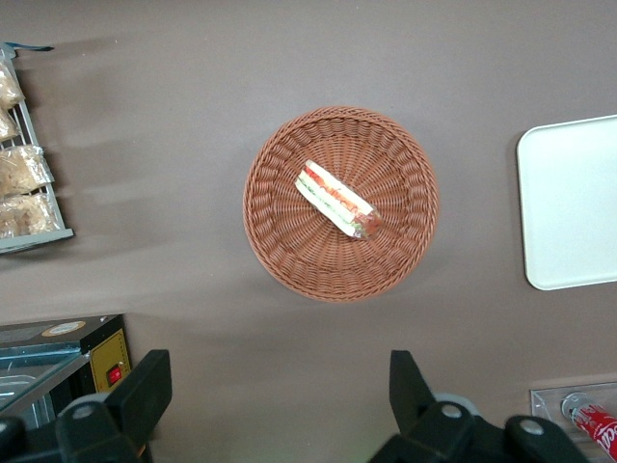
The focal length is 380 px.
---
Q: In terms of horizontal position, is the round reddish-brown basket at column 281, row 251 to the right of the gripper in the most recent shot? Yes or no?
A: no
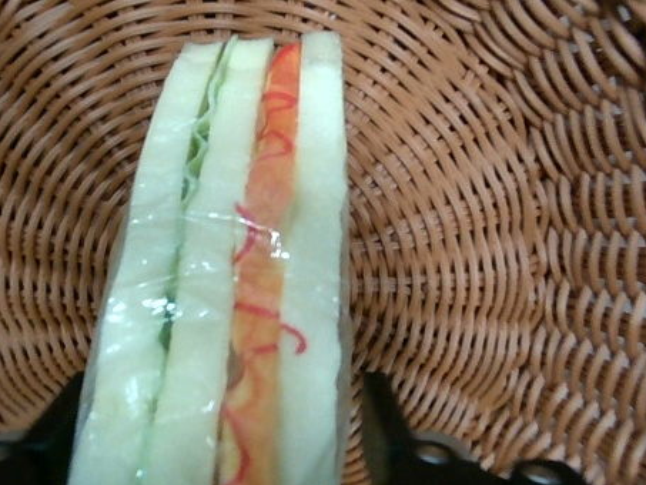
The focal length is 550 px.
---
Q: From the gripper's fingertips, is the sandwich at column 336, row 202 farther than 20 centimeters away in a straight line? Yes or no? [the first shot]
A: yes
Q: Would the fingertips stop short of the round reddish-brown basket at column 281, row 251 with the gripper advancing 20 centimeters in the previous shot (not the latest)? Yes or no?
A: yes
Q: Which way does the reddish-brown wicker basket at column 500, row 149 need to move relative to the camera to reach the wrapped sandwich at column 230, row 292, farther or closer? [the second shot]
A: closer
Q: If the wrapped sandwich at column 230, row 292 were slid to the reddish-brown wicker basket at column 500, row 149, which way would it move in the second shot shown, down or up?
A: up
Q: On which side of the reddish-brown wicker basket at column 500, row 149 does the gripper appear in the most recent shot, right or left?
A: left
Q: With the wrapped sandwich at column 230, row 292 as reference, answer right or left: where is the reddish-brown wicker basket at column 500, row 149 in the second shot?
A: right
